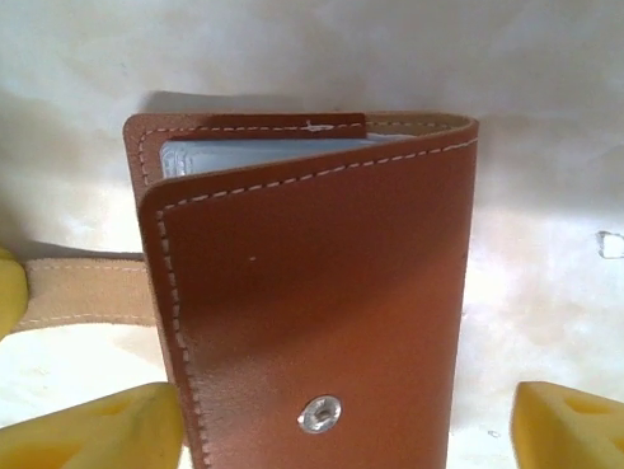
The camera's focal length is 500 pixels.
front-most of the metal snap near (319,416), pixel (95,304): the metal snap near (319,416)
